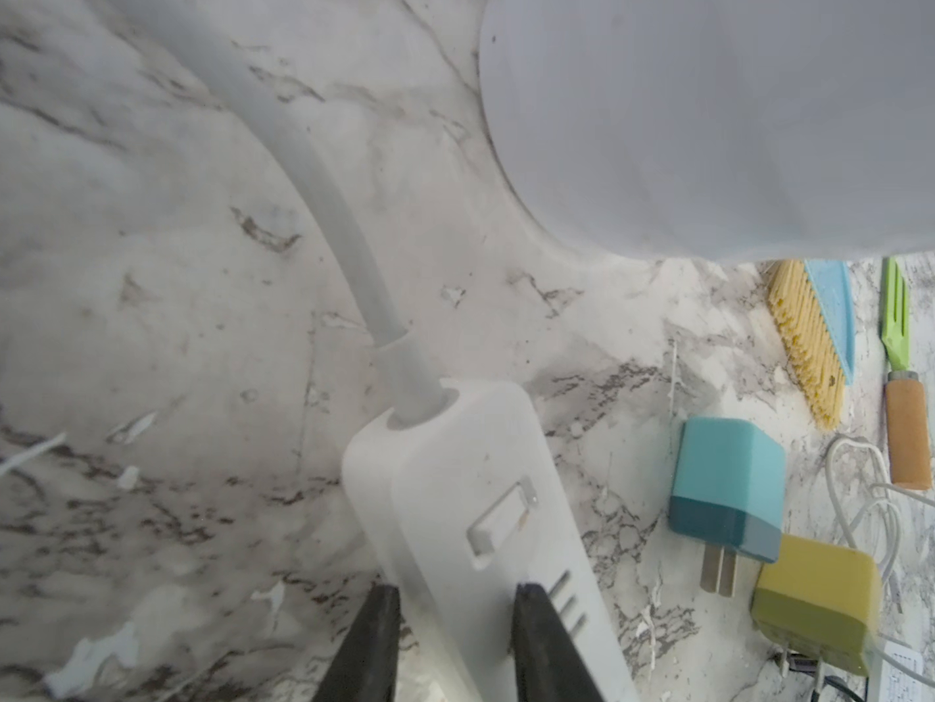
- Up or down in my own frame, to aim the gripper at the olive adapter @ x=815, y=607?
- down
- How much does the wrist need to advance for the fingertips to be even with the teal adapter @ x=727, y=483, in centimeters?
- 6.3 centimeters
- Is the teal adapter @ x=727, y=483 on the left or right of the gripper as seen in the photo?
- right
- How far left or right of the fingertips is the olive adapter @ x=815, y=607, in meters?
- 0.167 meters right
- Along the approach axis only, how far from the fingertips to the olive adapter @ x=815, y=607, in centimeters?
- 6.8 centimeters
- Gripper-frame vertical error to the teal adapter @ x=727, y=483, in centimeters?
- 2.6 centimeters down
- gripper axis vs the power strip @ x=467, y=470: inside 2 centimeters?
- no
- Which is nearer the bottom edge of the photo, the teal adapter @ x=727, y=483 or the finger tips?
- the finger tips
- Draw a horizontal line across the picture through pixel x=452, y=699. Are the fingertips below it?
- no
